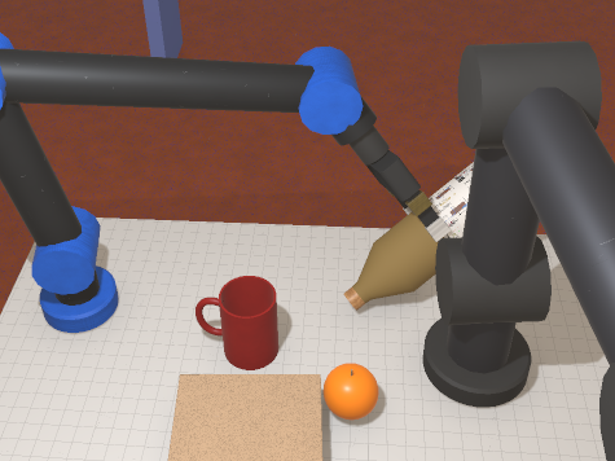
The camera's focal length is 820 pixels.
What is the Euclidean distance between the mug @ (241, 333) and the box @ (245, 455), in cm? -> approximately 16.1 cm
Find the real distance, not the image one, between point (200, 440) and point (373, 382). Report lengths in cm. -> approximately 22.1 cm
How far is point (438, 267) from me, looking through this camera, in cm? -> approximately 102.7 cm
In this picture, how far from the camera is point (373, 382), in cm? -> approximately 102.4 cm
Find the distance between point (354, 418) and the camera. Report lengths in cm. -> approximately 102.3 cm
How far is the box @ (245, 455) from where the picture was taken, in cm? -> approximately 95.3 cm
Tell which is farther away: point (200, 440) or point (453, 233). -> point (453, 233)
The mug @ (241, 333) — depth, in cm? -> approximately 105.5 cm
